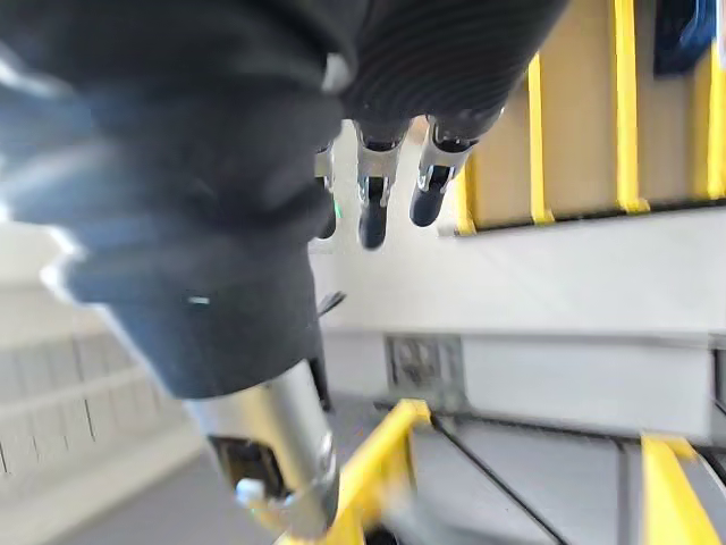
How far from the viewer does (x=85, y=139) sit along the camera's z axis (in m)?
0.045

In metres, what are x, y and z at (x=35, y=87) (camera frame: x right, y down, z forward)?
(-0.041, -0.025, 0.043)

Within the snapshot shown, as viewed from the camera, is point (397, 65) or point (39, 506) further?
point (39, 506)

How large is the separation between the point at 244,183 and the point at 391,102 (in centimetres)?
4.4

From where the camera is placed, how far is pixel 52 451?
147.7cm

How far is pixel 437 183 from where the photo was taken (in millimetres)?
159

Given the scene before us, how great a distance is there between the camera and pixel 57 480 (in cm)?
146.9

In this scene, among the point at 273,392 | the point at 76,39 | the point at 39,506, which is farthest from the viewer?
the point at 39,506

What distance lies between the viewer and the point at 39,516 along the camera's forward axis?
1.391m

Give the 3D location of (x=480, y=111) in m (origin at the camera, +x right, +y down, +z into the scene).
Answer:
(0.028, -0.038, 0.076)

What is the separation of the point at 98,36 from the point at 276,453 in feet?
0.221

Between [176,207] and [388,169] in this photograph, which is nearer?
[176,207]

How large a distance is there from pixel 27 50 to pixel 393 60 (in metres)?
0.055

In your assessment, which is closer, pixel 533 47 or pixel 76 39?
pixel 76 39

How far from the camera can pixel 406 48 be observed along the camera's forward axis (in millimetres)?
64

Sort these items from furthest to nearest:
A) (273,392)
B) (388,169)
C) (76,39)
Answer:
(388,169), (273,392), (76,39)

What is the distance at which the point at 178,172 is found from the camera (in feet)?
0.147

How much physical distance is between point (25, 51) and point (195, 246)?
0.096 ft

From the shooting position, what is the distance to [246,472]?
0.067 metres

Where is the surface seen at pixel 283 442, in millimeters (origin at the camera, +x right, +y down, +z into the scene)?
(-13, 29, 64)

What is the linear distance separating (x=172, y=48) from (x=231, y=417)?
0.181ft

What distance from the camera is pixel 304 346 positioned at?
6.3 centimetres

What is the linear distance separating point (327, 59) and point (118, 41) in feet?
0.092
